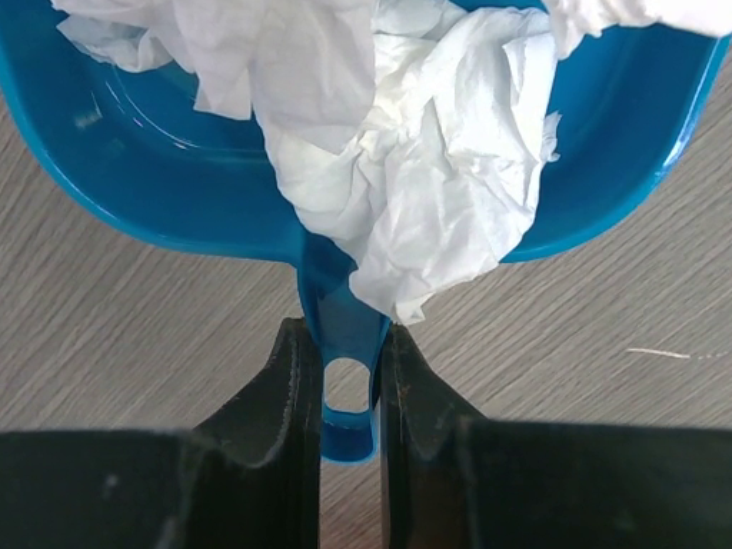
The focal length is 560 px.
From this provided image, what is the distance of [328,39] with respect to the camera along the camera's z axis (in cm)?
7.3

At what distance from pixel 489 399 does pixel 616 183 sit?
5.58 inches

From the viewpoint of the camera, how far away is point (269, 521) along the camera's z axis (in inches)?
2.11

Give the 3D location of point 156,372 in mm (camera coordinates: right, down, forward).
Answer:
(-85, 40, 227)

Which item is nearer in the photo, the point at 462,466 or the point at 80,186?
the point at 462,466

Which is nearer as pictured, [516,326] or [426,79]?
[426,79]

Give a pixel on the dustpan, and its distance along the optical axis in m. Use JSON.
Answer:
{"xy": [177, 192], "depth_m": 0.115}

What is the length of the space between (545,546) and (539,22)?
0.286 feet

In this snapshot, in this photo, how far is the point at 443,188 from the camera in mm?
93

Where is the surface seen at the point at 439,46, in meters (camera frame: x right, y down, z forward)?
(0.012, -0.037, 0.090)

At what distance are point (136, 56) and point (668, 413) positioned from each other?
226 millimetres

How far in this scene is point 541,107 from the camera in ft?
0.309

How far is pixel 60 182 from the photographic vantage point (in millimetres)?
101

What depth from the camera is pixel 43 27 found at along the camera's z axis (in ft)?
0.313

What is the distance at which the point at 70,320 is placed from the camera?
0.218 m

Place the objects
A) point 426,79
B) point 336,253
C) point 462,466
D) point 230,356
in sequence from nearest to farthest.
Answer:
point 462,466, point 426,79, point 336,253, point 230,356

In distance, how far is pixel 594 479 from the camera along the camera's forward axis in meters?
0.033

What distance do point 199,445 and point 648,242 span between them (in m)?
0.188
